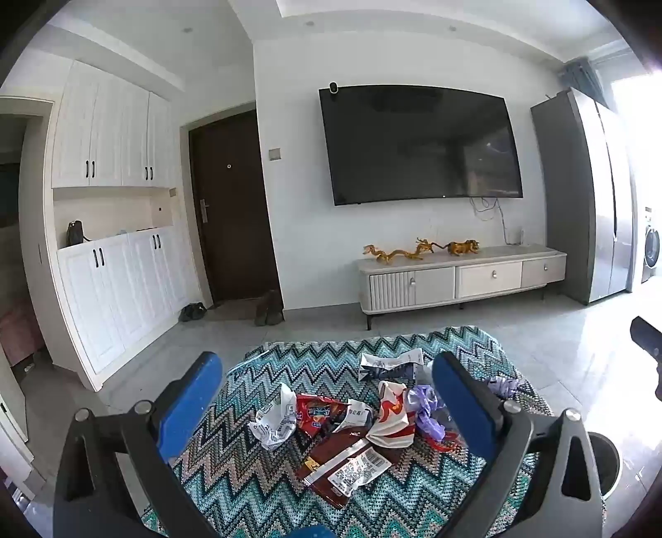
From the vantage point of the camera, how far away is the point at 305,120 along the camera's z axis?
1603 mm

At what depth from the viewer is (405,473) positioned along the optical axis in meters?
0.25

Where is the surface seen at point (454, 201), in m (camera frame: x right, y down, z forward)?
(0.953, -0.581, 1.684)

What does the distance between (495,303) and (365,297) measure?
1.07 m

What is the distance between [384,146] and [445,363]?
178.7 centimetres

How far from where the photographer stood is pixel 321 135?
1625 millimetres

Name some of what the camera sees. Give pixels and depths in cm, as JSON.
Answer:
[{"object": "brown wrapper", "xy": [346, 466], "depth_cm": 24.4}, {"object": "TV console", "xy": [459, 277], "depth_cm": 153.8}, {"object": "dark door", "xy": [236, 207], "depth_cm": 239.9}, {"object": "zigzag-patterned cloth", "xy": [257, 488], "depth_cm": 24.2}, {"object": "wall TV", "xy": [418, 145], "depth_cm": 154.8}, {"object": "red snack packet", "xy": [319, 416], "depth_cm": 35.0}]

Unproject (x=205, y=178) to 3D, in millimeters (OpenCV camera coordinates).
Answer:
(-1312, -1078, 2355)

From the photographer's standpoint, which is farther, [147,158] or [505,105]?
[147,158]

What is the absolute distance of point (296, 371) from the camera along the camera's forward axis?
0.52 metres

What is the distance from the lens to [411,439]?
0.914 feet

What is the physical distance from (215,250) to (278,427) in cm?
252.3

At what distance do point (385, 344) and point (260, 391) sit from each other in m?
0.30

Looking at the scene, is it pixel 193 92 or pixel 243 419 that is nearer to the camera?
pixel 243 419

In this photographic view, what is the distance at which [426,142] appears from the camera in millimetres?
1539

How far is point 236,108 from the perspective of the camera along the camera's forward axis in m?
1.96

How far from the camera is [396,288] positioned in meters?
1.57
